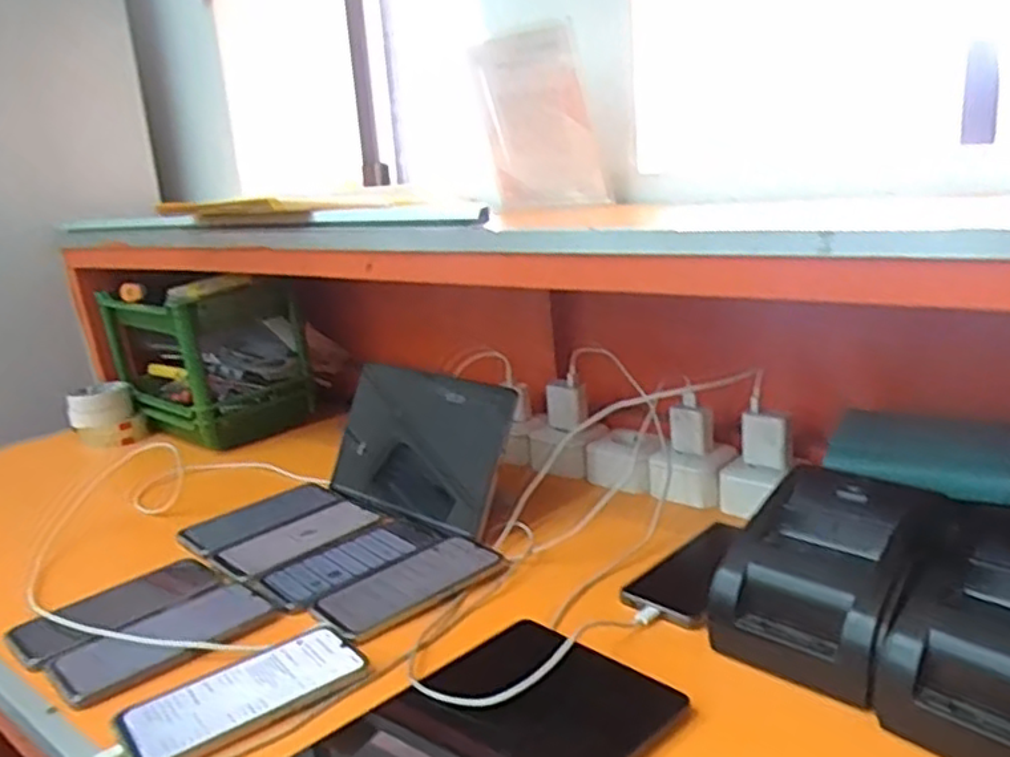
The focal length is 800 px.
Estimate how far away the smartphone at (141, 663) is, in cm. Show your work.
Opposite edges: (57, 689), (265, 599)
Real span across the view: about 18.9 cm
Span in the image = sqrt((265 - 57)^2 + (689 - 599)^2) = 227 px
Distance = focal length * real span / span in the image = 800 * 18.9 / 227 = 66.6 cm
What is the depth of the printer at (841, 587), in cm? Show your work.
Opposite edges: (858, 475), (776, 676)
Real span across the view: about 16.5 cm
Span in the image = sqrt((858 - 776)^2 + (676 - 475)^2) = 217 px
Distance = focal length * real span / span in the image = 800 * 16.5 / 217 = 60.8 cm
